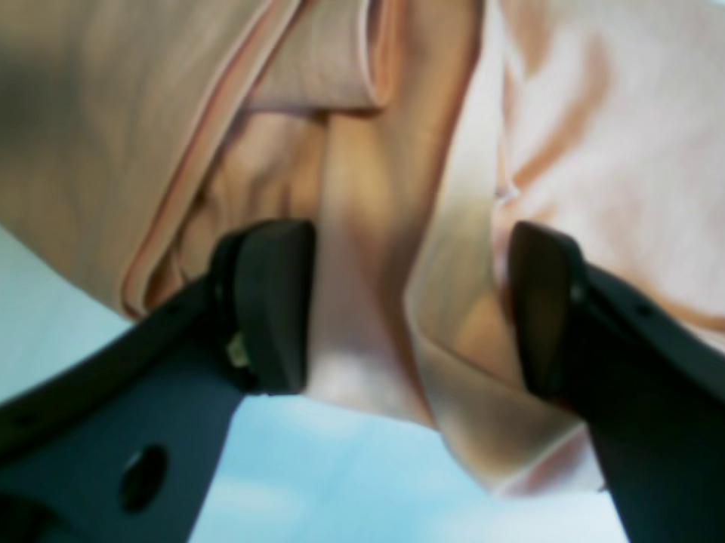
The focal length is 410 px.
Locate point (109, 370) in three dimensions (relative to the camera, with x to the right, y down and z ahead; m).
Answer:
(-0.037, 0.015, 0.066)

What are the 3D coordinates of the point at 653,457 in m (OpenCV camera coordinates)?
(0.047, 0.030, 0.062)

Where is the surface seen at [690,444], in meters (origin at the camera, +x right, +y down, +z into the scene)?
(0.047, 0.025, 0.054)

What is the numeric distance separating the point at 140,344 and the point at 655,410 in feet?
0.274

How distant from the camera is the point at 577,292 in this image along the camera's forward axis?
0.243 ft

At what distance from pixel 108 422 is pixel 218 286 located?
0.029m

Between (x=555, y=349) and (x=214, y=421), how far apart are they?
7.0 centimetres

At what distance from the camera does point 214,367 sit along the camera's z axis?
8.6 centimetres

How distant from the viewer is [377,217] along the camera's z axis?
0.111 metres

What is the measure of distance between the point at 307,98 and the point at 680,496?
0.124 m

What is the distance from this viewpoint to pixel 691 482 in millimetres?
55

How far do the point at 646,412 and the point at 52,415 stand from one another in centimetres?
8.5

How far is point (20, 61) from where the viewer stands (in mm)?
154

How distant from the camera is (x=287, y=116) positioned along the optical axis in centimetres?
12.7

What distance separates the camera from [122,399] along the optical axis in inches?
2.49

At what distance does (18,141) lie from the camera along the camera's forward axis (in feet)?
0.518

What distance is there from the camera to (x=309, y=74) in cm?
12.1

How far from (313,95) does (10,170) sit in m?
0.117
